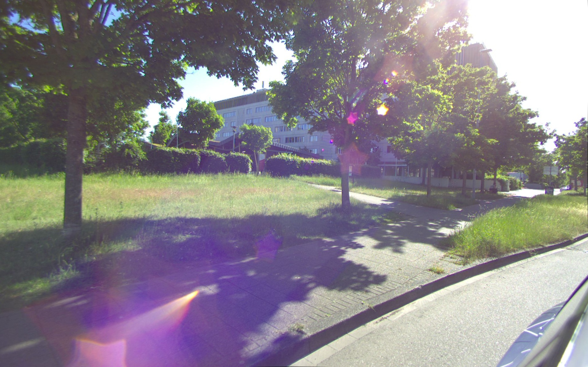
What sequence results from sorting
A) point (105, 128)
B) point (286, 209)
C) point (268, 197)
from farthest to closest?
point (105, 128), point (268, 197), point (286, 209)

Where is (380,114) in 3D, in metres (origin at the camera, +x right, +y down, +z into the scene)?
(2.95, -2.05, 9.87)

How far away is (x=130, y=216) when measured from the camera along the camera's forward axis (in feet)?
25.2

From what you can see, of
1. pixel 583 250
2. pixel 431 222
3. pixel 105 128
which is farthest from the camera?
pixel 105 128

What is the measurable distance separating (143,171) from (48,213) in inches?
507

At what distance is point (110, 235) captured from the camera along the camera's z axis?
5.42m

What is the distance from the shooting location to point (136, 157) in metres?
19.9

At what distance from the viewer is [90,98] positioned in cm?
546

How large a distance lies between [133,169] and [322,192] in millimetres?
12655

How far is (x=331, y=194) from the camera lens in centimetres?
1578

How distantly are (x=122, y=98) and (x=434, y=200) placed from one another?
14.2m

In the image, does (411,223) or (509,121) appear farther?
(509,121)

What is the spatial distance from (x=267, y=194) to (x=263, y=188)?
74.6 inches

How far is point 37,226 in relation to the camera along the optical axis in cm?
604

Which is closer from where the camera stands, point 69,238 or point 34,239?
point 69,238

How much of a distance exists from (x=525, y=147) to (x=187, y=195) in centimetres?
2768

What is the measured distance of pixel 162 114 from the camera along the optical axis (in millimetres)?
31329

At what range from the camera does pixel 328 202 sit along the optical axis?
12.2 meters

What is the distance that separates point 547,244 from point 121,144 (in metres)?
22.0

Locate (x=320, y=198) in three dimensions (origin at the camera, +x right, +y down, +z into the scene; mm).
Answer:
(1399, 818, 14096)

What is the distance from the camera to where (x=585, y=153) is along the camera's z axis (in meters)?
29.7

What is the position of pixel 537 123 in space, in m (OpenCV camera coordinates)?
(22.39, -4.94, 27.53)

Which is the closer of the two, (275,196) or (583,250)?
(583,250)
